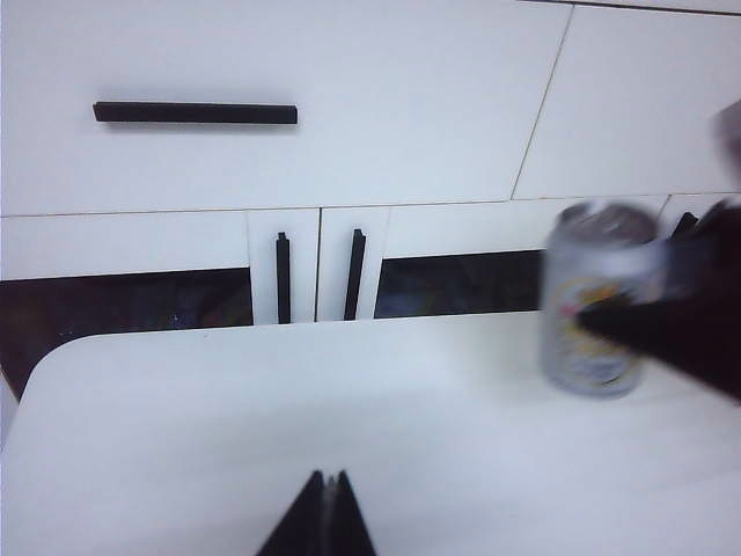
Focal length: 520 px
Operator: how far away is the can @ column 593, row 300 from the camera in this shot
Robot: 28.6 cm, roughly.
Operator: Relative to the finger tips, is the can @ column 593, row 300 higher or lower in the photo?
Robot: The can @ column 593, row 300 is higher in the photo.
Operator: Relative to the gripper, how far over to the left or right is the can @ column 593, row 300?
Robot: 12.3 cm to the right, more or less.
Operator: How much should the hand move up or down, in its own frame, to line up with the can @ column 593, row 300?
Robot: Go 7.0 cm down.
